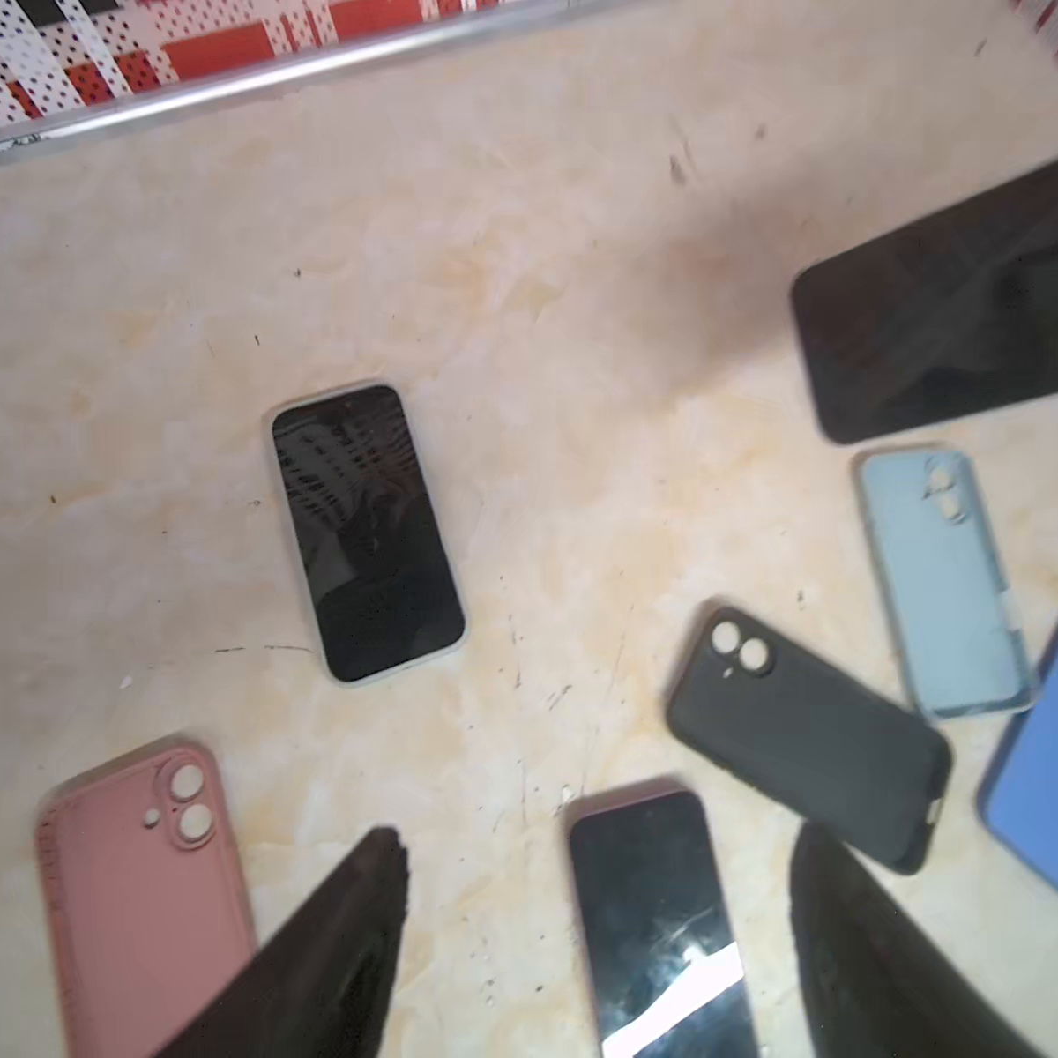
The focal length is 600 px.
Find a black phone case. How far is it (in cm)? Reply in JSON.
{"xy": [840, 755], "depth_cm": 31.8}
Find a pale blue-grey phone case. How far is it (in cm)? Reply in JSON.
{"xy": [969, 670], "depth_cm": 34.1}
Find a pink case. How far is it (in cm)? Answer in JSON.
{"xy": [152, 931], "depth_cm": 26.4}
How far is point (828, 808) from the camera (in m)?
0.311
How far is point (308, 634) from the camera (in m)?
0.308
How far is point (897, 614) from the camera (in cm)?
34.4
